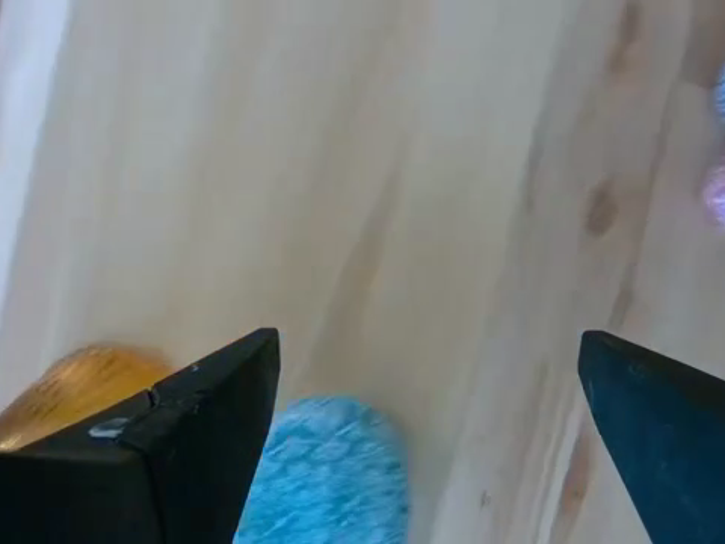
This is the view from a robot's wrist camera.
How far is the blue holder at pixel <327, 469> from where the picture was taken? Report lengths in centimetres. Roughly is fine. Return JSON. -> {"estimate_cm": 15}
Does pixel <5, 245> or pixel <387, 352> sit farther from the camera? Return JSON. -> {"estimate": "pixel <5, 245>"}
distance from the blue holder at pixel <327, 469> to the amber holder at pixel <79, 387>? Report lengths in centimetres. Roughly is fine. Return JSON. -> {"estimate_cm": 10}
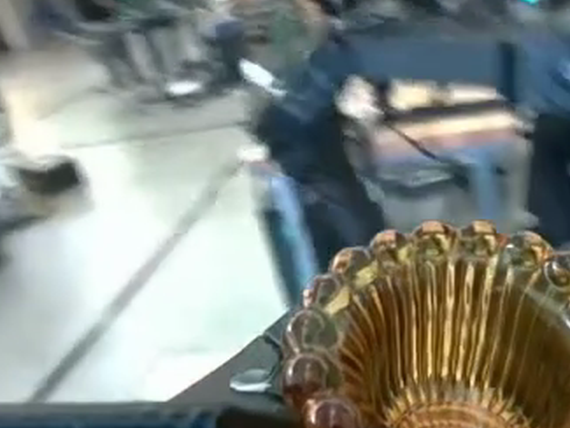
How far is the amber holder at pixel <476, 355> from where the picture was taken? Report lengths in centimetres. Roughly is fine. Return JSON. -> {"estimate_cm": 8}
Does pixel <313, 390> or pixel <74, 390> sit farther from the camera? Return JSON. -> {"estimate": "pixel <74, 390>"}
distance from pixel <556, 74> to the amber holder at pixel <476, 355>? Report lengths in centimetres. Roughly is fine. Return JSON. -> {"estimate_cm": 29}
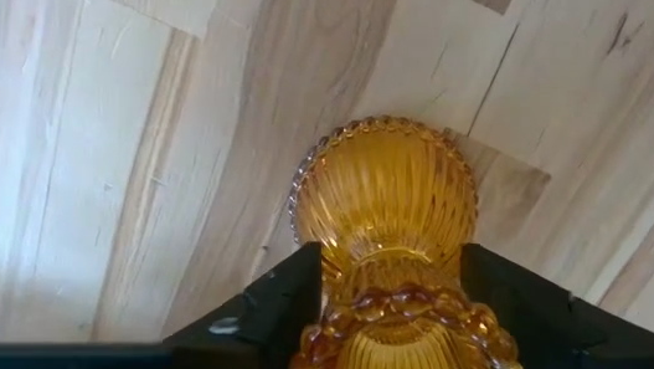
How far is the amber candle stick holder at pixel <389, 204> from where the picture was taken? Report lengths in centimetres. Roughly is fine. Return JSON. -> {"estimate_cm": 11}
Does pixel <1, 97> or pixel <380, 15> sit farther from the camera? Return JSON. -> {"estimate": "pixel <1, 97>"}
distance from pixel <308, 301> to pixel <374, 236>? Report lengths in centimetres. Roughly is fine. Return JSON. -> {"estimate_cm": 3}
